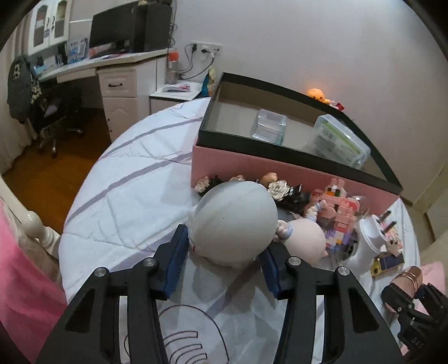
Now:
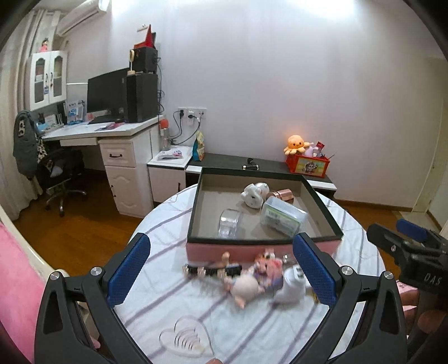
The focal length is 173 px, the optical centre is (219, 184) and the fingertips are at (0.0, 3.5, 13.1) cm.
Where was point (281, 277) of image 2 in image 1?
[352, 232]
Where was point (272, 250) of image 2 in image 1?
[342, 182]
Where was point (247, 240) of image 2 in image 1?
[308, 154]
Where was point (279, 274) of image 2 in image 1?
[352, 227]
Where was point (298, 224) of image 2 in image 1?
[358, 155]
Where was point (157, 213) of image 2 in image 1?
[152, 119]
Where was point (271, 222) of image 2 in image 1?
[322, 146]
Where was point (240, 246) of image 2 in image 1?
[295, 164]
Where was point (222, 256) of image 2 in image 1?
[262, 176]
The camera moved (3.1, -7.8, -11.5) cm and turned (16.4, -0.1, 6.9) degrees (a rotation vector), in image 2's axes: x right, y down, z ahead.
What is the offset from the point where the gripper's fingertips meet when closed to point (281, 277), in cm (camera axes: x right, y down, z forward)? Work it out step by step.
In image 1: (352, 232)
Lens distortion: too large to triangulate
Depth by eye ≈ 20.8 cm
Right of the camera ≈ 8.7 cm
Down from the camera ≈ 13.2 cm
From the fingertips = (right, down, depth) − fingertips = (8.7, 13.2, 20.8) − (0.0, 3.5, 13.1) = (8.7, 9.7, 7.7) cm
Would the fingertips close on that exact spot? no
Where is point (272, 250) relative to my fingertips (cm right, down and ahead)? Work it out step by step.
In image 1: (342, 182)
Lens distortion: too large to triangulate
Depth by eye ≈ 24.3 cm
Right of the camera ≈ 8.1 cm
Down from the camera ≈ 10.1 cm
From the fingertips = (right, down, depth) − fingertips = (8.1, 10.1, 24.3) − (0.0, 3.5, 13.1) = (8.1, 6.6, 11.2) cm
Would the fingertips close on that exact spot? no
